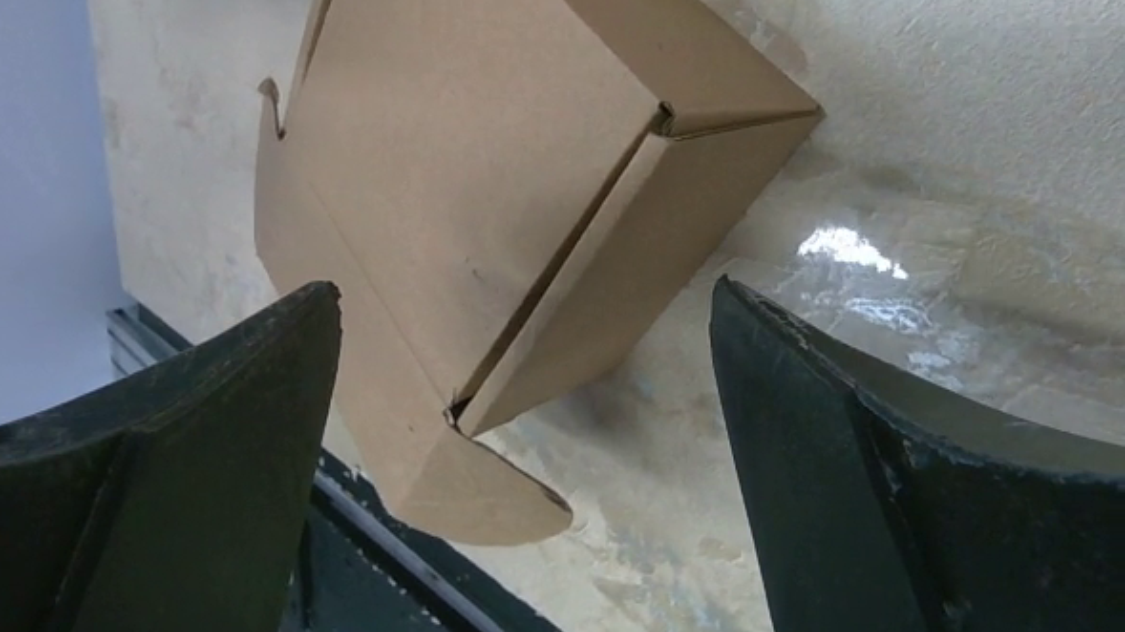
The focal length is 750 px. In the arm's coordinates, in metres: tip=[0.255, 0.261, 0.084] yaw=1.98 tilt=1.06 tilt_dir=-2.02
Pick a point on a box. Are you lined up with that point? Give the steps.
Box: pixel (524, 136)
Going straight down, the gripper lands at: (573, 284)
Offset right in the image ≈ -0.008 m
Offset up in the image ≈ 0.031 m
Image right, in the arm's axes = (cos(yaw), sin(yaw)) = (cos(1.98), sin(1.98)) = (-0.398, 0.917)
Image up, in the arm's axes = (-sin(yaw), cos(yaw)) = (-0.917, -0.398)
Move = offset right * image right + offset up * image up = -0.008 * (-0.398, 0.917) + 0.031 * (-0.917, -0.398) = (-0.025, -0.020) m
Goal = tip + move = (0.255, 0.261) + (-0.025, -0.020) = (0.230, 0.241) m
Length of the move = sqrt((-0.025)^2 + (-0.020)^2) = 0.032 m
Lined up (within 0.02 m)? 0.032 >= 0.02, so no
